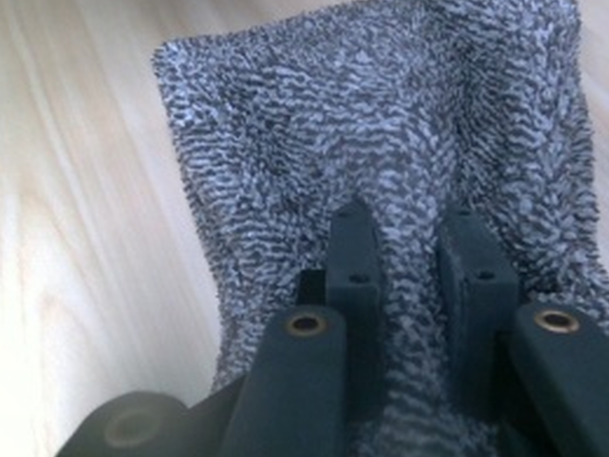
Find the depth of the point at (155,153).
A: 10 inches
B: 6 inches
B
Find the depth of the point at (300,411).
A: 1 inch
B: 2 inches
B
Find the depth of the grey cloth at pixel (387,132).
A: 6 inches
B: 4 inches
B
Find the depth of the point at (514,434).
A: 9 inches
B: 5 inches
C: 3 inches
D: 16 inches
C
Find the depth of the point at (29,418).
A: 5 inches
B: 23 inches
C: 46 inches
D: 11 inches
A
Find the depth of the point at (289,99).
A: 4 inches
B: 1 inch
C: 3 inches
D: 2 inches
A
